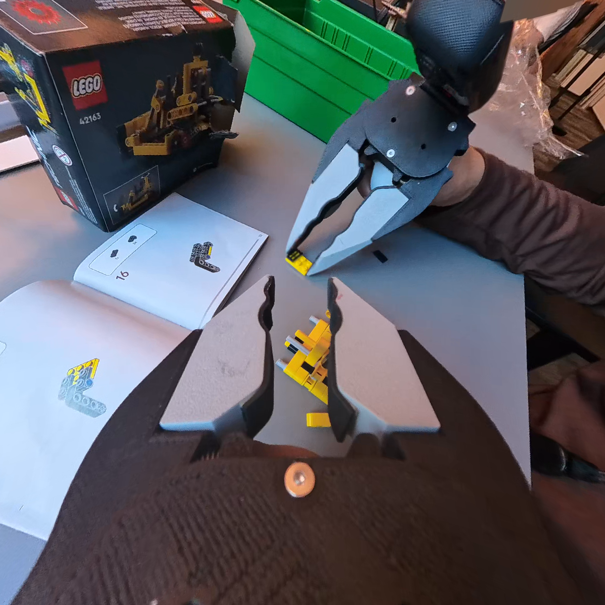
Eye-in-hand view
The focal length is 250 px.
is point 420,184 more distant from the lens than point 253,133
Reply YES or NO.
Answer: NO
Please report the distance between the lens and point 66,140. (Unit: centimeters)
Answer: approximately 14.2 cm
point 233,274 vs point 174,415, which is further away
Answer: point 233,274
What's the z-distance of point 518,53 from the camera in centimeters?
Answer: approximately 45.0 cm
